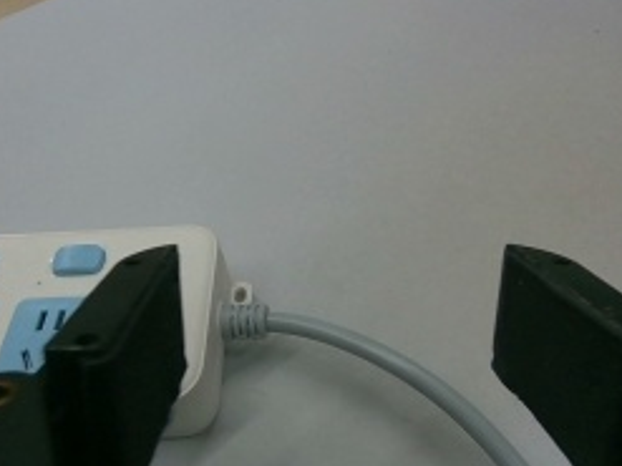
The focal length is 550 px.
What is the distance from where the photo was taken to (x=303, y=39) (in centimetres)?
34.6

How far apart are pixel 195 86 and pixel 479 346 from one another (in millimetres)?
217

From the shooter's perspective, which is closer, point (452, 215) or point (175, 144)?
point (452, 215)

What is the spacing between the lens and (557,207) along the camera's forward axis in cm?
24.0

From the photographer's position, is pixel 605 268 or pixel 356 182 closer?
pixel 605 268

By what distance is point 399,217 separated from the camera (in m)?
0.242

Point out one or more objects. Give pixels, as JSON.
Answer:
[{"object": "grey cable", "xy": [396, 363]}]

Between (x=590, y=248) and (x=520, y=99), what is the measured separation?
0.337 ft

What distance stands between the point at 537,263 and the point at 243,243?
159 mm

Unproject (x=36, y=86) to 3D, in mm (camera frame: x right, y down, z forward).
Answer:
(-167, -89, 329)

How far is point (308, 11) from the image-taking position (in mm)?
370

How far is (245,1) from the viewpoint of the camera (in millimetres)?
385

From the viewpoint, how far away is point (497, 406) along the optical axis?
0.183 metres

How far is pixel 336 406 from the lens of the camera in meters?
0.186

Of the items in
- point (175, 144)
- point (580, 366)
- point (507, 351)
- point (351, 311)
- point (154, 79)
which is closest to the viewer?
point (580, 366)

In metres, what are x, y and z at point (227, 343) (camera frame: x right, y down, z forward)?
(-0.031, 0.042, 0.204)

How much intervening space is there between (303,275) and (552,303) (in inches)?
5.64

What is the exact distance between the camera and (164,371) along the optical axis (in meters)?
0.089
